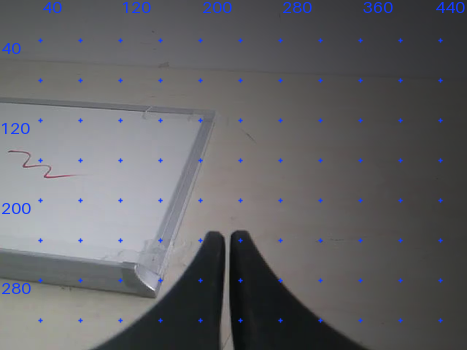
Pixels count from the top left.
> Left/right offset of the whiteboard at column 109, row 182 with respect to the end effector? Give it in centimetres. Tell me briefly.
Around 13.5cm to the left.
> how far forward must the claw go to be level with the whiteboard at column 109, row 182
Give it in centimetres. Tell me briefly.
27.4cm more.
